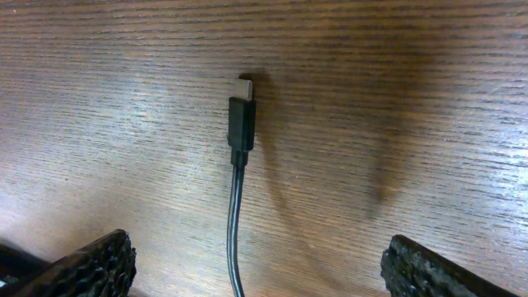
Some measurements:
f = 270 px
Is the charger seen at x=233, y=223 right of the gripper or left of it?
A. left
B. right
A. left
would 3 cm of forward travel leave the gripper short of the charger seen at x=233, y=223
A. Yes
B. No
B. No
